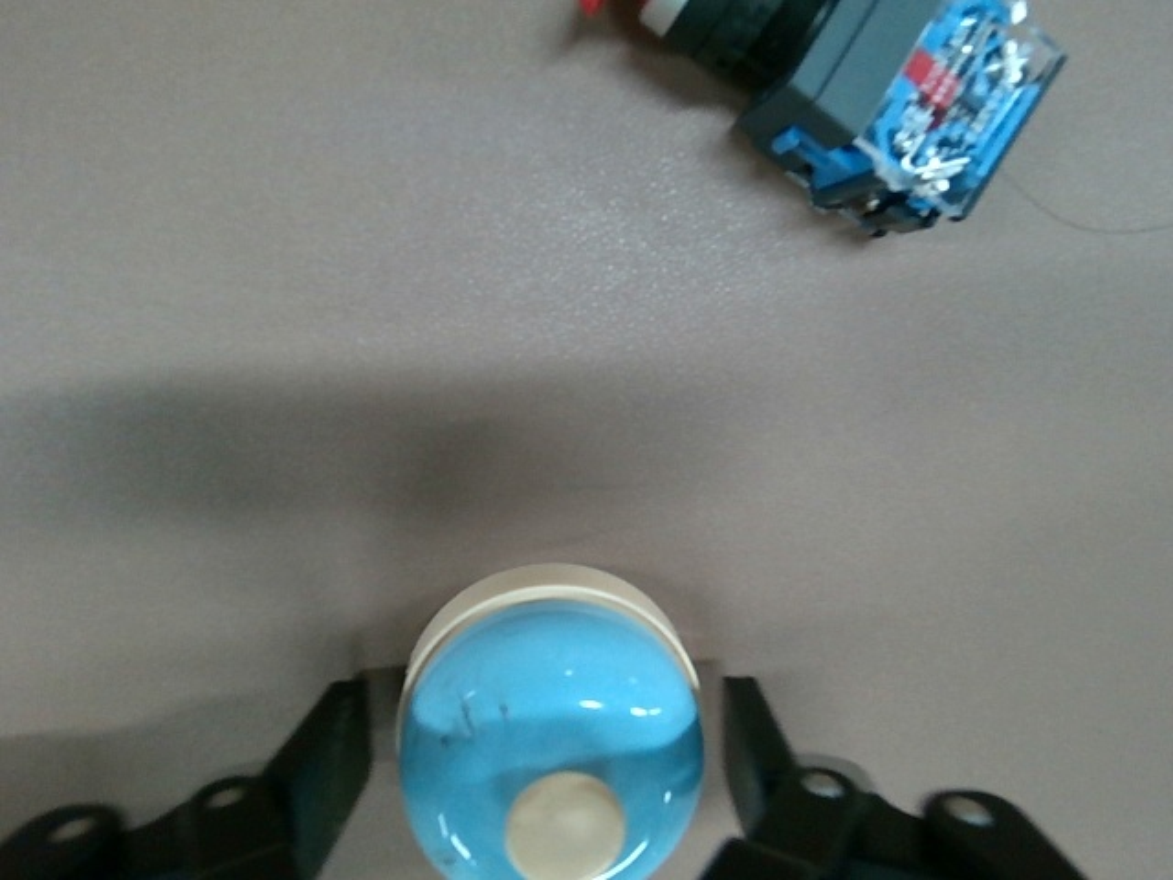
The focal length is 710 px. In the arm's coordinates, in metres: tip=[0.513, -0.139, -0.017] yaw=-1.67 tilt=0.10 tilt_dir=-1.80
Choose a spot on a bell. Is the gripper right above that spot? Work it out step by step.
Bell: pixel (550, 732)
Spot straight below the gripper: (543, 701)
Gap right in the picture ~ -0.001 m
Gap up in the picture ~ 0.016 m (measured parallel to the ground, though from here the point appears below the landing spot)
Picture right, in the arm's axes = (cos(yaw), sin(yaw)) = (cos(-1.67), sin(-1.67)) = (-0.099, -0.995)
Picture up, in the arm's axes = (-sin(yaw), cos(yaw)) = (0.995, -0.099)
Move = gap right * picture right + gap up * picture up = -0.001 * (-0.099, -0.995) + 0.016 * (0.995, -0.099) = (0.016, -0.001) m
Target = tip + move = (0.513, -0.139) + (0.016, -0.001) = (0.529, -0.140) m
Length of the move = sqrt(0.016**2 + (-0.001)**2) = 0.016 m
Lined up (within 0.02 m)? 0.016 < 0.02, so yes
